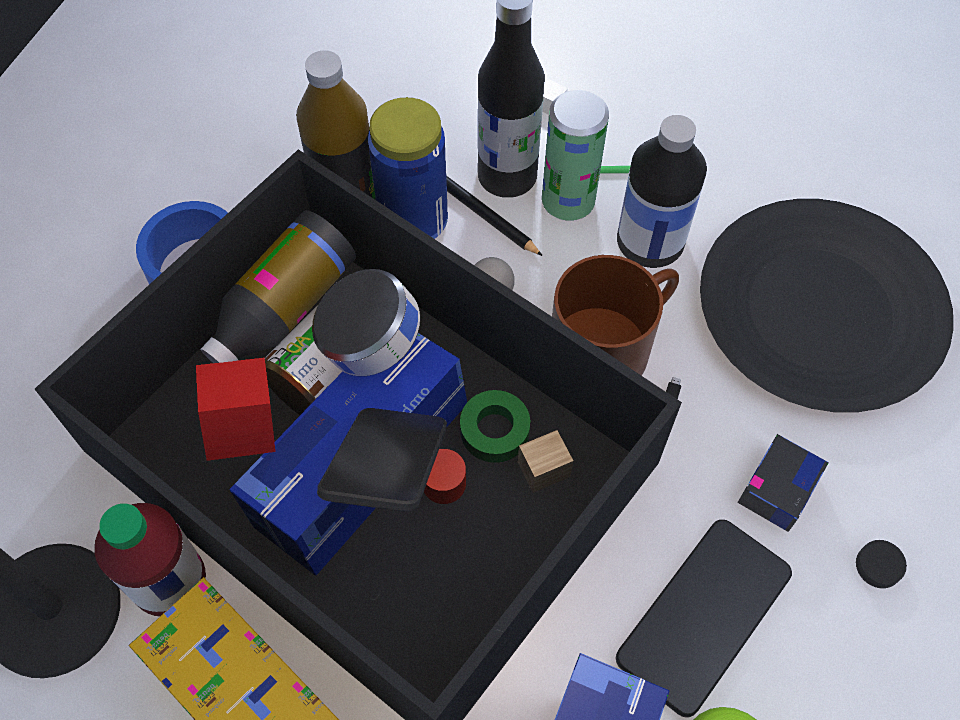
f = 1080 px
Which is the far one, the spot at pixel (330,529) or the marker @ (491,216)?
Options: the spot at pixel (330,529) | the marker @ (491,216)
the marker @ (491,216)
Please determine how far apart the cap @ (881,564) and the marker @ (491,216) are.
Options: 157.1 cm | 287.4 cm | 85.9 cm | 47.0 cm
47.0 cm
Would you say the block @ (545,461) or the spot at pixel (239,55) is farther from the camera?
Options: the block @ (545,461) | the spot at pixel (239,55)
the spot at pixel (239,55)
